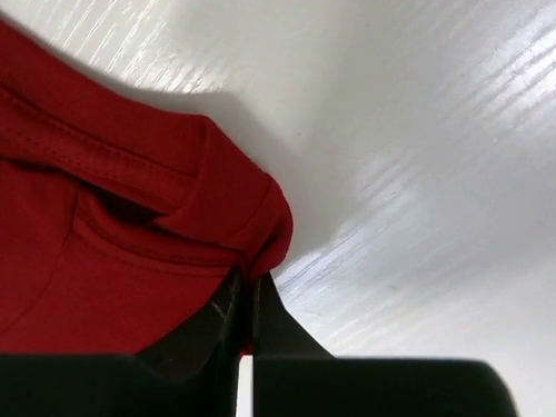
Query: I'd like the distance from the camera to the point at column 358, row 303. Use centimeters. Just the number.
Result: 15.4
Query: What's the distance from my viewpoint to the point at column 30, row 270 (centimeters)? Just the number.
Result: 14.8
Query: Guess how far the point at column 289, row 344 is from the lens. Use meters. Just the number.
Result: 0.083
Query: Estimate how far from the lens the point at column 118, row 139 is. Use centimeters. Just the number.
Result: 12.5
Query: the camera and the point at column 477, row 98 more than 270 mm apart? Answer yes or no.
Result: no
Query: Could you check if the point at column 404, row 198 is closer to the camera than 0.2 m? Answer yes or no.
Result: yes
